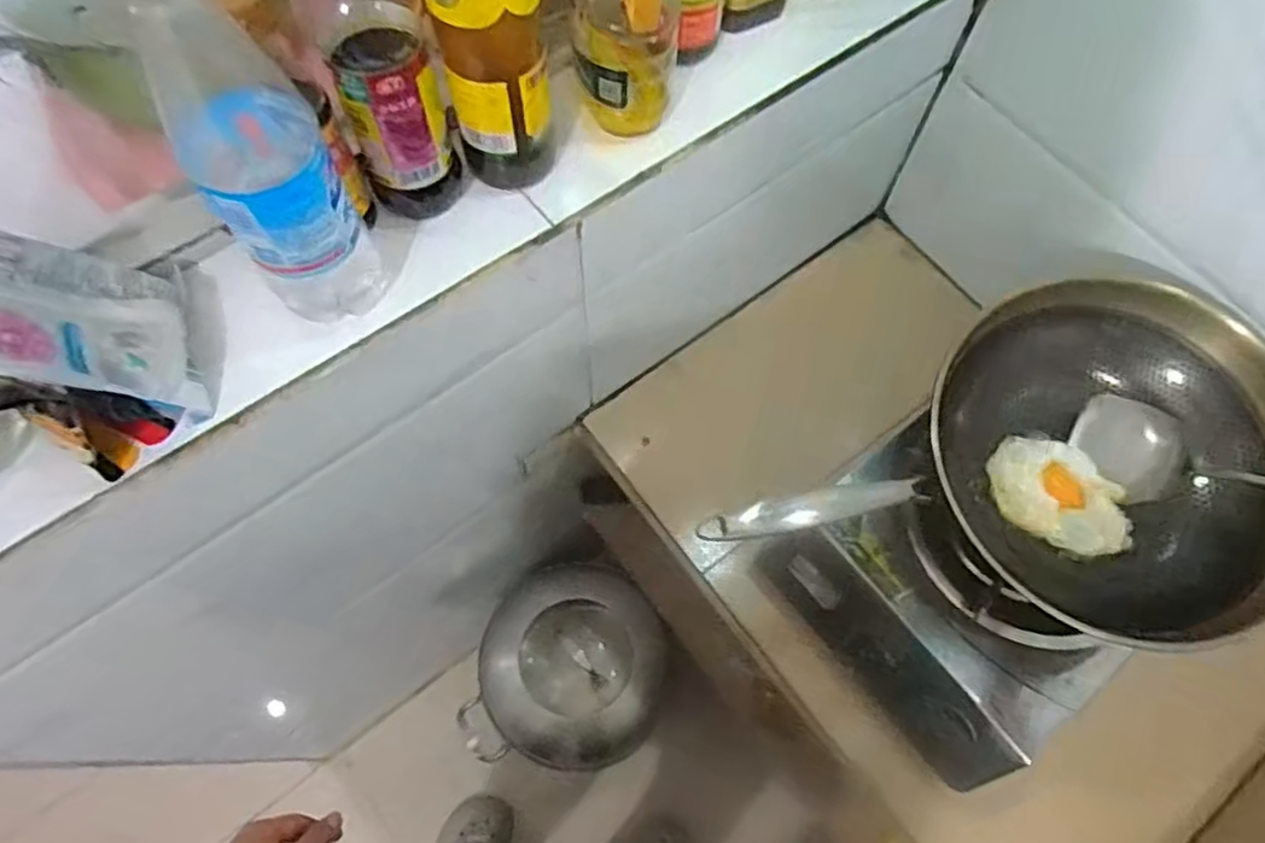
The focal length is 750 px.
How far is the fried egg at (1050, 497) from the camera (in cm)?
68.5
